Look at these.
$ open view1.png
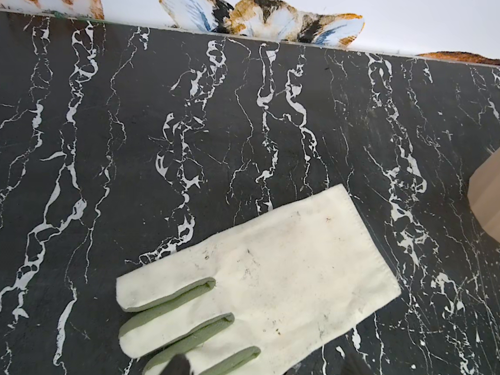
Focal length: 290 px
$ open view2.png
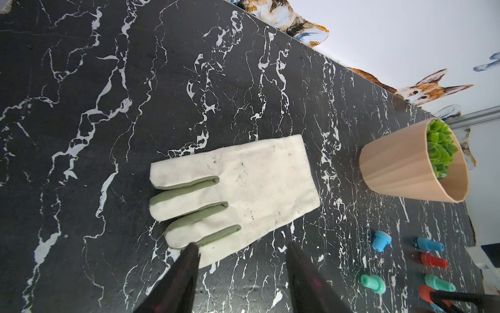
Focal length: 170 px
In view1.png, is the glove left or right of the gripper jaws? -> left
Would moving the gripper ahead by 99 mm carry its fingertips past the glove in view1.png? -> no
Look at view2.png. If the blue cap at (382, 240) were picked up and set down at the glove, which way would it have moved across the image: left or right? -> left
